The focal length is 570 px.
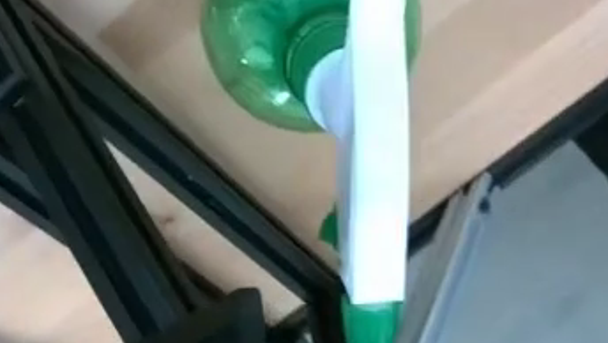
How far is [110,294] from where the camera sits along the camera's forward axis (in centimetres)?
18.5

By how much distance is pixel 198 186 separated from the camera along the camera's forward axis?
0.908ft

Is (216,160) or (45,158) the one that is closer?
(45,158)

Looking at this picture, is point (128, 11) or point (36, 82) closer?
point (36, 82)

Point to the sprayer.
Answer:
(357, 112)

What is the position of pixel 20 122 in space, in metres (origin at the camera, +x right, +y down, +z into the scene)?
(-0.089, -0.015, 0.199)

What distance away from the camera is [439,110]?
297 millimetres

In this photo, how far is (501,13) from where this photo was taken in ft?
0.907

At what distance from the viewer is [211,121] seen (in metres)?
0.283

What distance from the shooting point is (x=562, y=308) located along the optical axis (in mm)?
1427

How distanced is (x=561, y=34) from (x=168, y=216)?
222 mm

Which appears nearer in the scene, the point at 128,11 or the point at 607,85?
the point at 128,11

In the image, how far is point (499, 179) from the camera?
1.060 ft

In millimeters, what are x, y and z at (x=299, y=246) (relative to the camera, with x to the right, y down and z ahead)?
(-1, 42, 319)

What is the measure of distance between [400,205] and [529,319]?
1485 mm

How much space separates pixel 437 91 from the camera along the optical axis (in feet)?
0.959

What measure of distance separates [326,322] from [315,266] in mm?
32

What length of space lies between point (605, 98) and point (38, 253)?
311 millimetres
